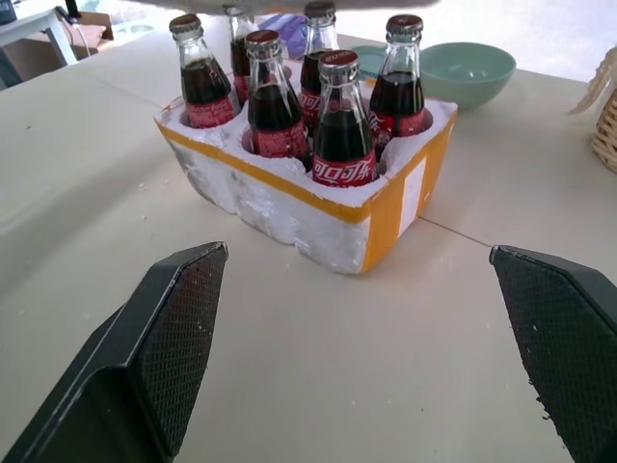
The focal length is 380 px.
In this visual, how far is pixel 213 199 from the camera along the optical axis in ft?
1.324

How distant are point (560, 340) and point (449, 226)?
0.325 m

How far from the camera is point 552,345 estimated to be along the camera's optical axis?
75 mm

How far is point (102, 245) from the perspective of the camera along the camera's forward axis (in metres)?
0.413

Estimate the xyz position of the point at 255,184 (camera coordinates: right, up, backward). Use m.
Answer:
(-0.041, 0.039, -0.323)

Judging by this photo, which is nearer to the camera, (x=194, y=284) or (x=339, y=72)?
(x=194, y=284)

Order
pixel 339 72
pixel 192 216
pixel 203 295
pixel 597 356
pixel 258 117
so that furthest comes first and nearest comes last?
pixel 192 216 > pixel 258 117 > pixel 339 72 > pixel 203 295 > pixel 597 356

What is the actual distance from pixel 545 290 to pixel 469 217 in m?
0.334

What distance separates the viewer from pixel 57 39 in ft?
4.275

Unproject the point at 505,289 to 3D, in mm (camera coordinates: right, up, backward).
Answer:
(51, -15, -95)

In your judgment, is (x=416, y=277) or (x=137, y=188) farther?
(x=137, y=188)

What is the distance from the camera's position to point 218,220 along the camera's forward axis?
42.3cm

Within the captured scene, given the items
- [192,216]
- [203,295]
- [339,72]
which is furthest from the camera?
[192,216]

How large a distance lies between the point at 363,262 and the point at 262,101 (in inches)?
6.18

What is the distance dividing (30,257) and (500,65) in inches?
24.93

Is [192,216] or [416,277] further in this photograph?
[192,216]

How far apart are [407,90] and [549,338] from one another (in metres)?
0.266

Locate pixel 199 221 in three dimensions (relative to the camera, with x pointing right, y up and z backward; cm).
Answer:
(-11.8, 1.0, -42.7)

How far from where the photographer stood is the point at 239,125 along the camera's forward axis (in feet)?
1.142

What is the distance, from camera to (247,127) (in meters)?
0.346

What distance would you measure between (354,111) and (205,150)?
0.494 ft

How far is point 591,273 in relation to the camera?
73 mm

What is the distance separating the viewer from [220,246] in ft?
0.333
